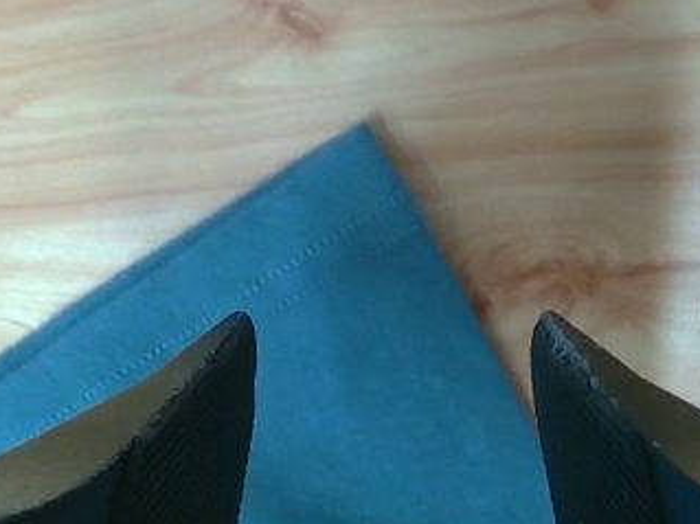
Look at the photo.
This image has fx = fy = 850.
Operator: Can you tell how far the spot at pixel (321, 424) is from the camera? Report lengths in inches. Answer in a sentence.
Robot: Its depth is about 7.0in.
Operator: How far is the spot at pixel (356, 507) away from the spot at pixel (525, 237)? Report lengths in inches. Tell me briefly.
Robot: About 2.7in.
Operator: Give me the range from the camera to the spot at pixel (622, 18). Report lengths in inches. Tell me briefly.
Robot: Somewhere near 5.7in.
Operator: If you stretched a string from the spot at pixel (321, 424) straight to the spot at pixel (77, 80), how long would it be? Report lengths in inches. Tell me briefly.
Robot: 3.4in or so.
Operator: which of the spot at pixel (71, 505) and the spot at pixel (356, 507) does the camera see from farther away
Answer in a sentence.
Robot: That would be the spot at pixel (356, 507).
Operator: Length of the straight line joining the spot at pixel (1, 64) and the spot at pixel (622, 18)? Report lengths in inches. Tell me briefly.
Robot: About 4.8in apart.
